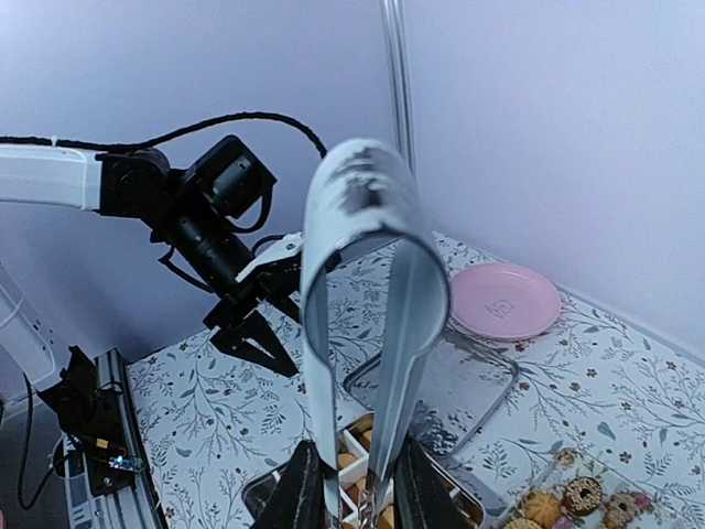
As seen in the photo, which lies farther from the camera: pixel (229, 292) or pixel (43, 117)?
pixel (43, 117)
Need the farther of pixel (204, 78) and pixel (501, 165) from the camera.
pixel (501, 165)
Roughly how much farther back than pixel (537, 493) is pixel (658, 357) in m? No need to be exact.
0.12
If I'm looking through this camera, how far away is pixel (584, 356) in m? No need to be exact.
0.47
